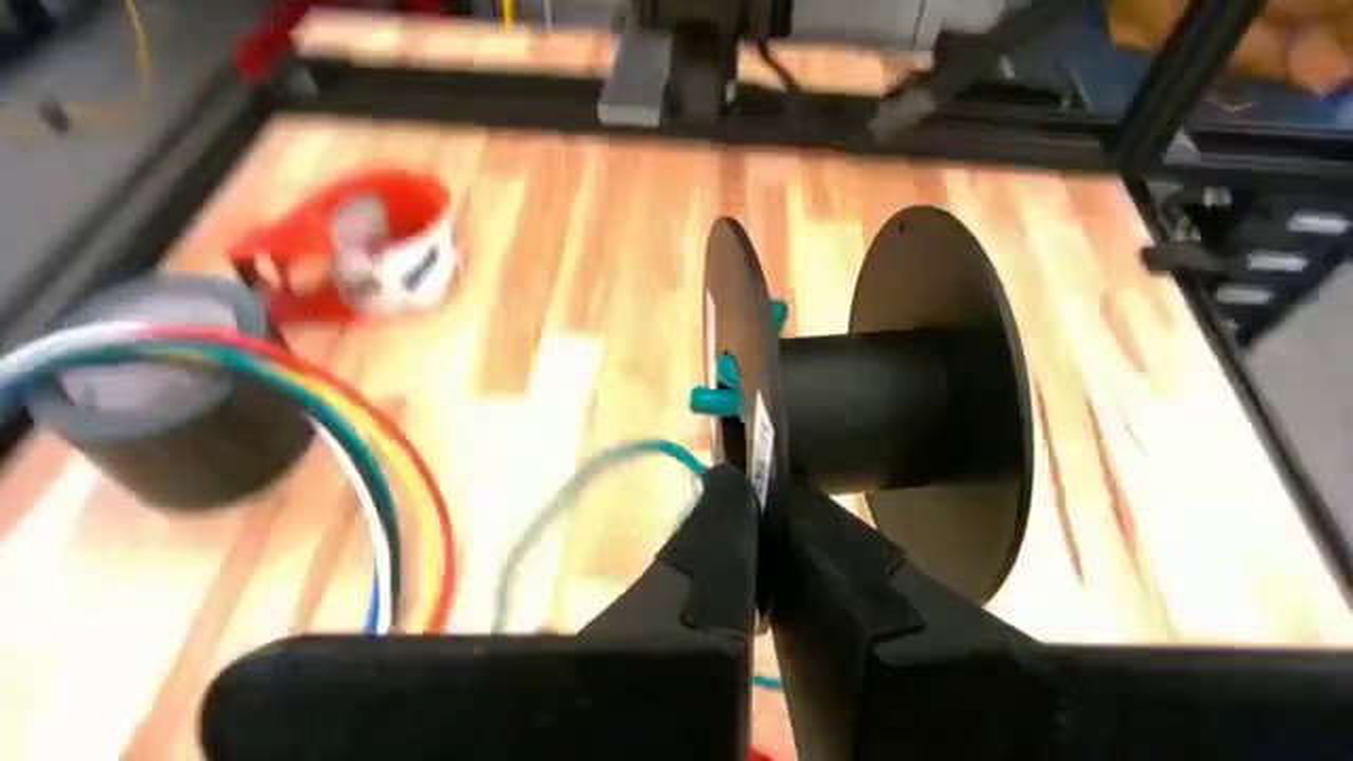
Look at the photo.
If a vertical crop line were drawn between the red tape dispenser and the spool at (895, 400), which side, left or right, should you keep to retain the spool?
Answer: right
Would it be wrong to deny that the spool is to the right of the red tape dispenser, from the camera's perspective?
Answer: yes
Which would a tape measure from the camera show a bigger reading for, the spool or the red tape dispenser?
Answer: the red tape dispenser
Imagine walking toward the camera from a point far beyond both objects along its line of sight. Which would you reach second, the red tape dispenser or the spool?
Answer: the spool
